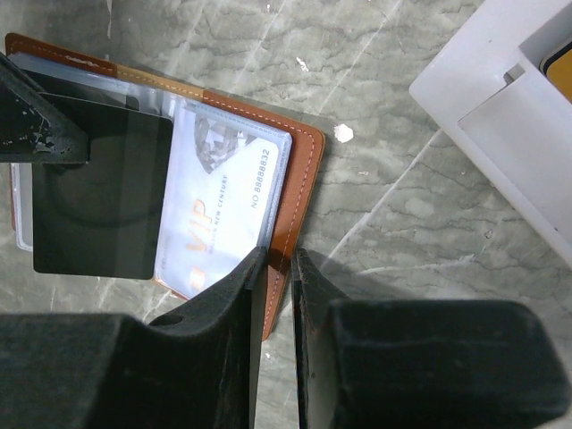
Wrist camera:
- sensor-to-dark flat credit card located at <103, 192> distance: 15.7 cm
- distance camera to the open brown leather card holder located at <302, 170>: 13.7 cm
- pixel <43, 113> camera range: 13.4 cm
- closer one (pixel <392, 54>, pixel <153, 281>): Pixel <392, 54>
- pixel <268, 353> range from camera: 17.5 cm
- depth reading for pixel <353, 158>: 13.4 cm
